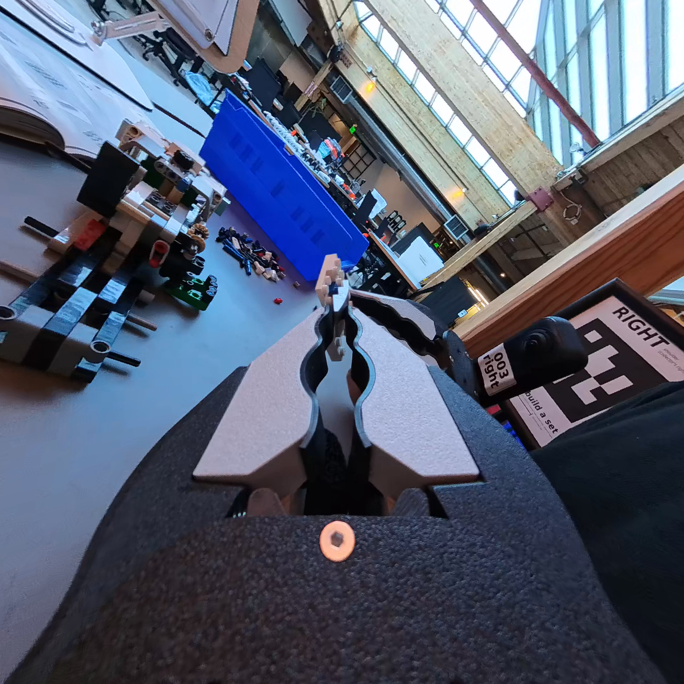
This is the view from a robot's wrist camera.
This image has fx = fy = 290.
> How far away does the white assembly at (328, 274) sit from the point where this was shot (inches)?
Depth: 6 inches.
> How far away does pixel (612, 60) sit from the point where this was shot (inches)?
Depth: 141 inches.
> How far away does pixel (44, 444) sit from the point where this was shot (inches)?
Depth: 4 inches.
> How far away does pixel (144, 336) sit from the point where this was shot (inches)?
Depth: 7 inches.
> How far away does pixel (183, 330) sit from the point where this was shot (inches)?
Depth: 8 inches.
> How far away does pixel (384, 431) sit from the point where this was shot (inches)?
Depth: 3 inches.
